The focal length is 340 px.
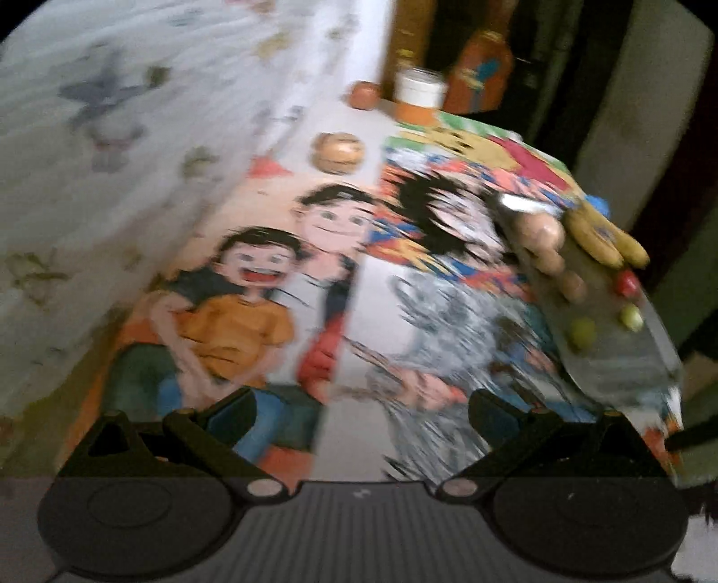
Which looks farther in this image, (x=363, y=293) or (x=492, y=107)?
(x=492, y=107)

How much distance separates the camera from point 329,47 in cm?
33.5

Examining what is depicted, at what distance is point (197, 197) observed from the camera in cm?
21.6

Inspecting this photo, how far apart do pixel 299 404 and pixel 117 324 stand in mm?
138

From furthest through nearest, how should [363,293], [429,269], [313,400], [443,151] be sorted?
[443,151]
[429,269]
[363,293]
[313,400]

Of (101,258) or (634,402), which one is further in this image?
(634,402)

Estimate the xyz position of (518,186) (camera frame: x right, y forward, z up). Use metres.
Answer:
(0.235, 0.437, 0.187)

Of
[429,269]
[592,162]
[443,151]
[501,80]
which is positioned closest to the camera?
[429,269]

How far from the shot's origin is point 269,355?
216 mm

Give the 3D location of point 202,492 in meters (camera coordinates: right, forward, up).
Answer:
(-0.032, 0.053, -0.036)

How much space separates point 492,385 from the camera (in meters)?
0.223

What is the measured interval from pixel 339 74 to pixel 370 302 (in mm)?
533

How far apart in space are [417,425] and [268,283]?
0.509 feet

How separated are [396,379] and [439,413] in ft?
0.121

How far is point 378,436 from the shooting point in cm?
19.0

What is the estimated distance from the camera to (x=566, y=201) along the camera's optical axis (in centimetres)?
43.2

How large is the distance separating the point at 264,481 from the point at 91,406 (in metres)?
0.183

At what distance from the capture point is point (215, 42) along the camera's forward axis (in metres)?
0.152

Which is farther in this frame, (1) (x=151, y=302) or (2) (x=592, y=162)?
(2) (x=592, y=162)

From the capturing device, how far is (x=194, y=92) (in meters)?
0.163

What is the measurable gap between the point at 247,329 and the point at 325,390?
0.231 ft

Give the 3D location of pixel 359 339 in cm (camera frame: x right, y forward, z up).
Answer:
(-0.2, 23.5, -2.0)

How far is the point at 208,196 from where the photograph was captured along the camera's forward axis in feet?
0.769
